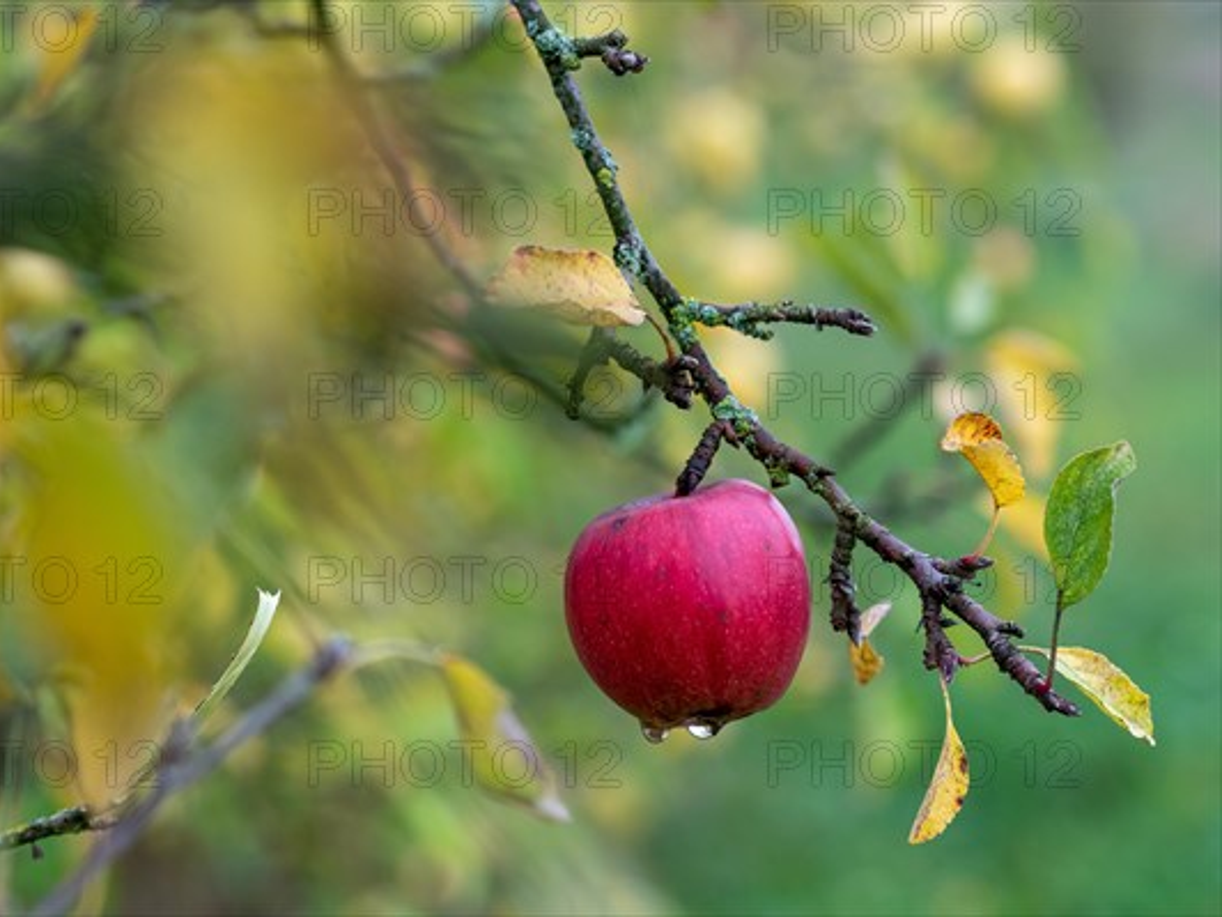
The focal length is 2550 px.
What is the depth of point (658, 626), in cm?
71.9
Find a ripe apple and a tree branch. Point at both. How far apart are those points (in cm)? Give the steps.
Ripe apple: pixel (690, 605), depth: about 71.9 cm
Tree branch: pixel (777, 316), depth: about 66.9 cm
Difference in the image plane: about 8.1 cm
Depth difference = 71.9 - 66.9 = 5.0 cm
Total distance = sqrt(difference in the image plane^2 + depth difference^2) = sqrt(8.1^2 + 5.0^2) = 9.5 cm
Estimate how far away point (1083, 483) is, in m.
0.666
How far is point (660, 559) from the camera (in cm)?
72.1
